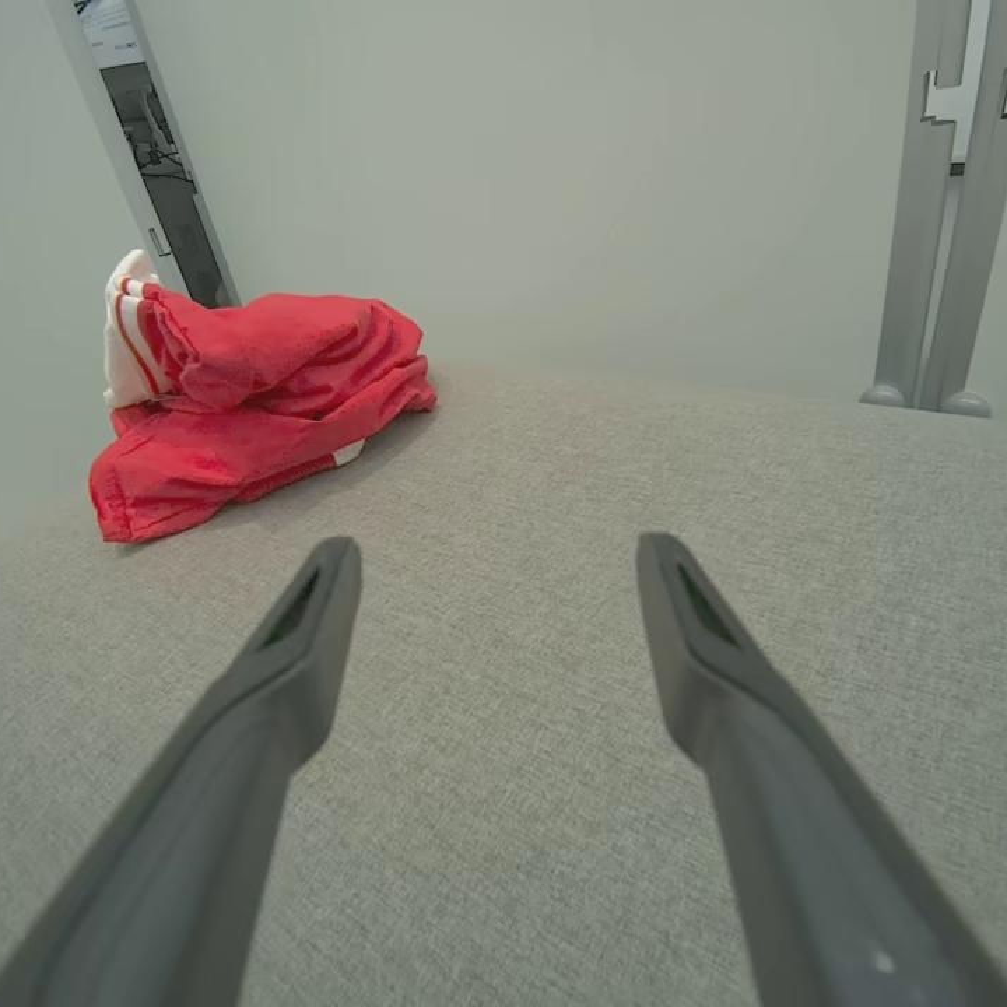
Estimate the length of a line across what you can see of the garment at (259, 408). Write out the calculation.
True span ≈ 17.7 cm
Endpoints: (105, 394), (391, 420)
Apparent span = √((391 − 105)² + (420 − 394)²) = 287 px
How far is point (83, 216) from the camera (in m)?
0.81
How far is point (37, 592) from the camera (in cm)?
37.4
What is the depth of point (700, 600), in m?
0.09
